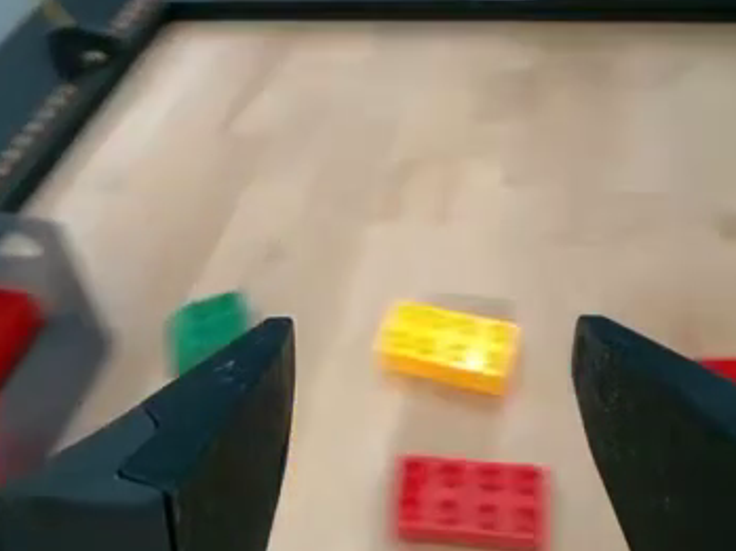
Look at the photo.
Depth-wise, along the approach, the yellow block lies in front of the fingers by 203 mm.
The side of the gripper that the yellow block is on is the right.
